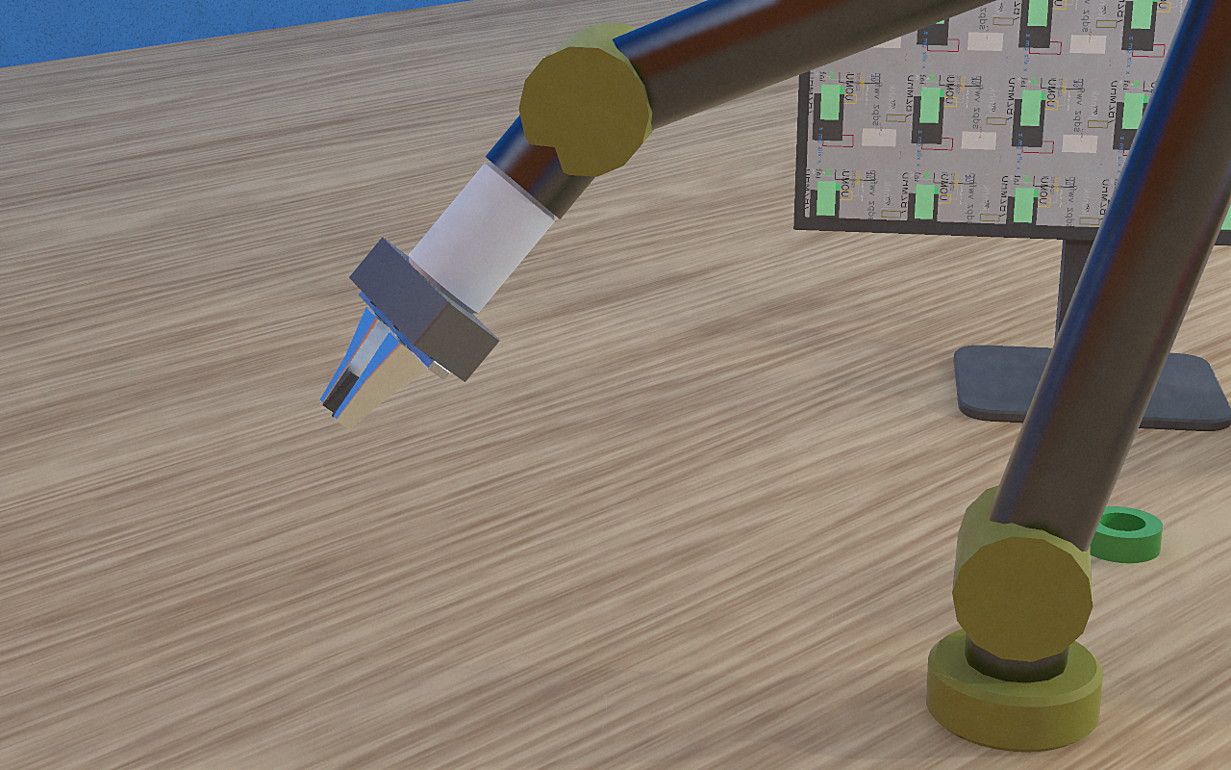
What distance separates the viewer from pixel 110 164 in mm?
2470

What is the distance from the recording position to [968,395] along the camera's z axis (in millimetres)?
1686

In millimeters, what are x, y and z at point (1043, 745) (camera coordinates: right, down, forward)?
(242, 204, 1153)

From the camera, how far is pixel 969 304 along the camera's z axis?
1.953 m

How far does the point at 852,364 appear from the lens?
1.788 meters

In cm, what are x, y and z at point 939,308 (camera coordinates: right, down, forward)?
(30.8, -7.3, 194.1)

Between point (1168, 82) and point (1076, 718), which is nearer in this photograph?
point (1168, 82)

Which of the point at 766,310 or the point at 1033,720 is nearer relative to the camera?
the point at 1033,720

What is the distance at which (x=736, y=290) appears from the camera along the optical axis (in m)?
1.994

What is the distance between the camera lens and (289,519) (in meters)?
1.464

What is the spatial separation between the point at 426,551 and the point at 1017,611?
17.72 inches

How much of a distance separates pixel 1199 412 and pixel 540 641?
650mm

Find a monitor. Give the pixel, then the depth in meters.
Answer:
[997, 159], 1.663 meters

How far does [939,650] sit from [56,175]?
153.7 centimetres

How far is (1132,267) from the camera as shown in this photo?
1.073 meters

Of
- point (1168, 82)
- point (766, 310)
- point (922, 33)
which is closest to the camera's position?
point (1168, 82)

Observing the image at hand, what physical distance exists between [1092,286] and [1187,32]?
14.2 cm

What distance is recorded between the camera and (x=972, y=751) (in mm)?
1159
